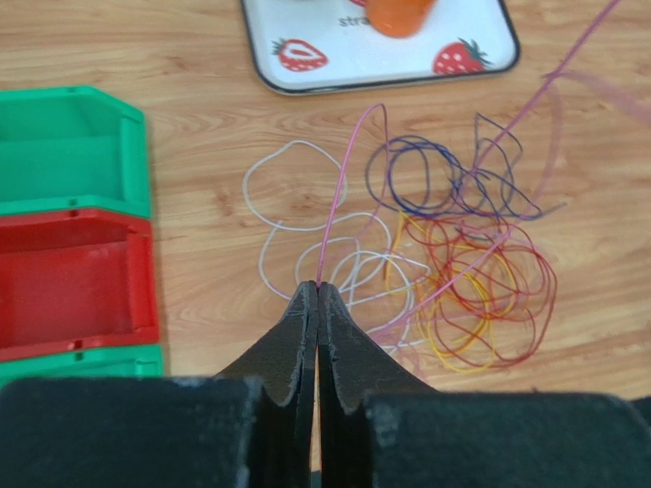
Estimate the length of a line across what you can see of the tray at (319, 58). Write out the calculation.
Actual size ~ 35.4 cm
Opposite edges: (248, 36), (515, 36)
Size in the image = 515 - 248 = 267 px
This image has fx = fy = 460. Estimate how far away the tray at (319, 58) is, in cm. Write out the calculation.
Depth = focal length * actual size / size in the image = 460 * 35.4 / 267 = 61.0 cm
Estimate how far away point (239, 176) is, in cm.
51.4
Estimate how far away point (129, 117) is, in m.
0.465
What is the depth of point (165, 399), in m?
0.032
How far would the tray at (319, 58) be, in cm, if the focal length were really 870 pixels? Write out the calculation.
Depth = focal length * actual size / size in the image = 870 * 35.4 / 267 = 115.3 cm
